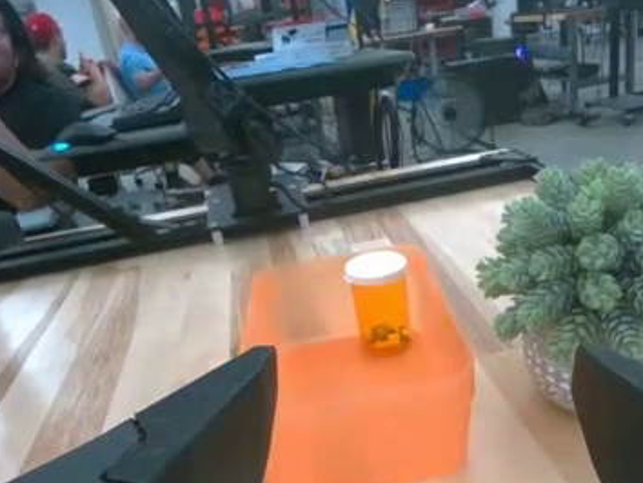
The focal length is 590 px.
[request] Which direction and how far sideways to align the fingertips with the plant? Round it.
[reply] right: 12cm
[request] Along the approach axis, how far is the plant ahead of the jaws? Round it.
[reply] about 19cm
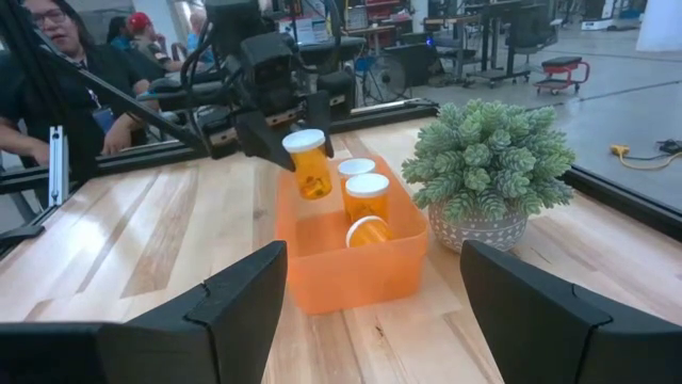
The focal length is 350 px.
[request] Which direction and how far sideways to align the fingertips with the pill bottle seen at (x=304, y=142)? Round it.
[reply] left: 5cm
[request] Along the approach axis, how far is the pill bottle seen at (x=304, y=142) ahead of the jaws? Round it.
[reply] about 25cm
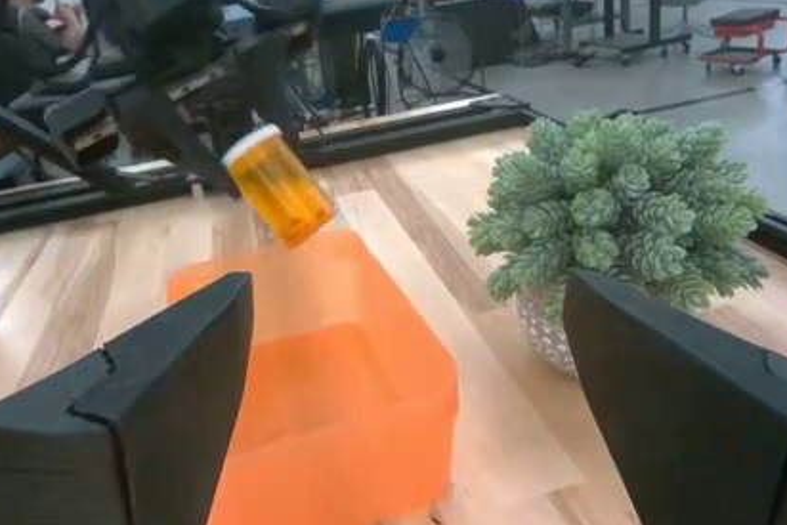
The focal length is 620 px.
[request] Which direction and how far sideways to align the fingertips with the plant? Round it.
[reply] right: 12cm
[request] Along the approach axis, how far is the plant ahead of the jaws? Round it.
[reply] about 19cm
